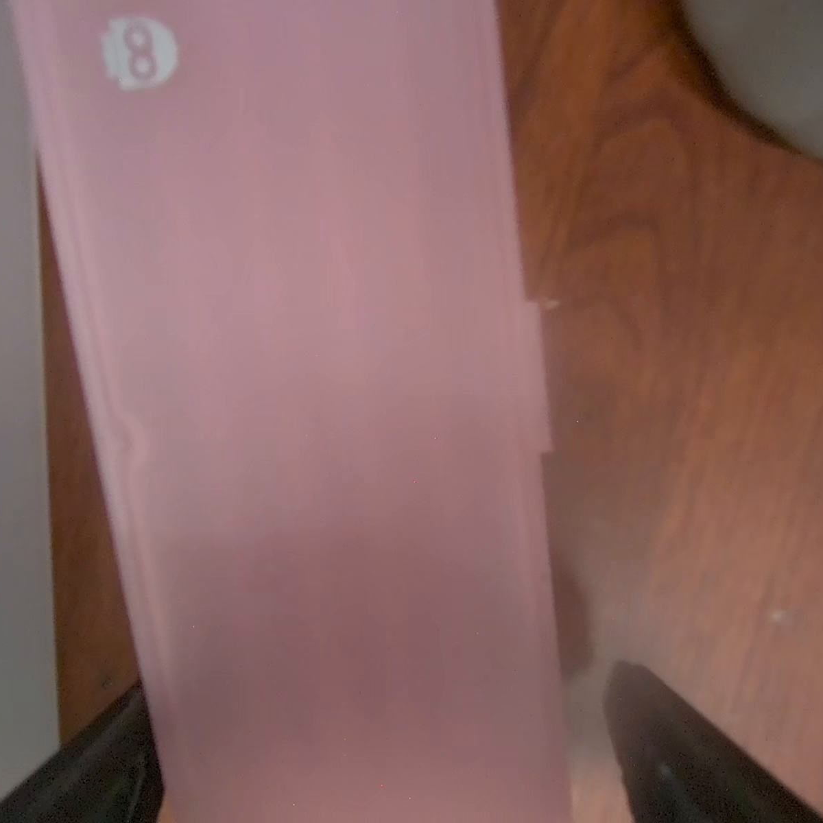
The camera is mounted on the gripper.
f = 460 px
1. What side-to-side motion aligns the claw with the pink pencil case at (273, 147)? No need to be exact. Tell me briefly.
Close to 2 centimeters left.
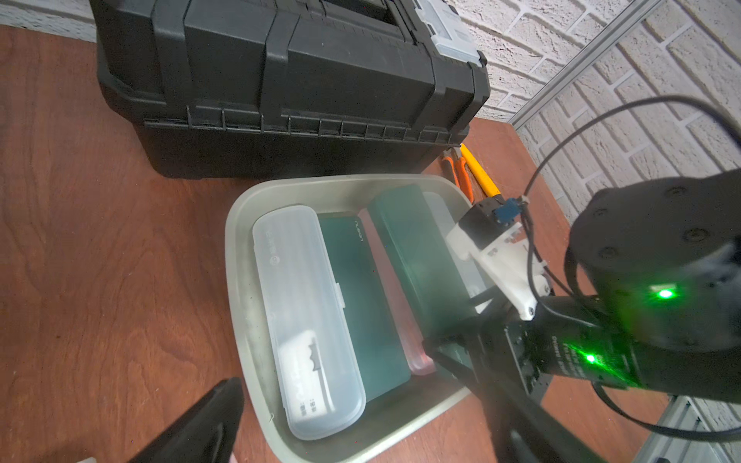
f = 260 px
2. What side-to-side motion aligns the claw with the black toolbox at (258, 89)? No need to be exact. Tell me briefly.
Close to 9 centimeters left.
